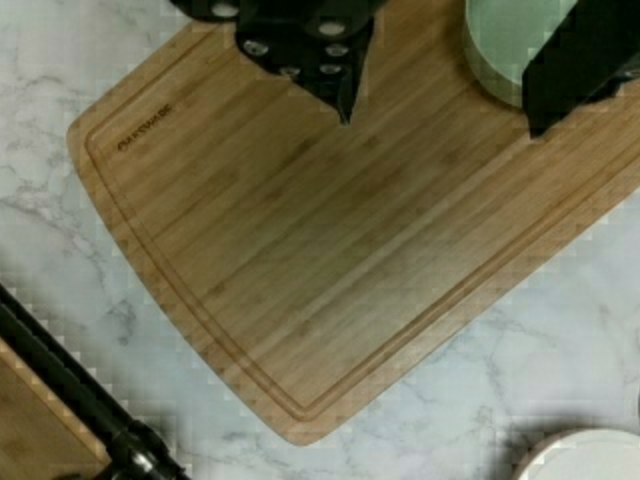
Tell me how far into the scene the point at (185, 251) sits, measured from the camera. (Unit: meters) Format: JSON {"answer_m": 0.443}
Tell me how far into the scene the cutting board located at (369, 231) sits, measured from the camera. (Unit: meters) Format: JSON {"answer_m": 0.433}
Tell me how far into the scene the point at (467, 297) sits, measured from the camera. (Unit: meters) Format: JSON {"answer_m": 0.423}
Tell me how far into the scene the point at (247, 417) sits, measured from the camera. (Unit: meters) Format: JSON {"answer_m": 0.444}
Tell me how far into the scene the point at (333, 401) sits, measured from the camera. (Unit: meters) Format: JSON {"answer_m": 0.422}
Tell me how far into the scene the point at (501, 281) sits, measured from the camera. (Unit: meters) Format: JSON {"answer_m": 0.423}
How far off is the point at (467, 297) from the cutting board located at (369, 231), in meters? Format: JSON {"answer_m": 0.081}
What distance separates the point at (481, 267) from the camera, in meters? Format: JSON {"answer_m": 0.424}
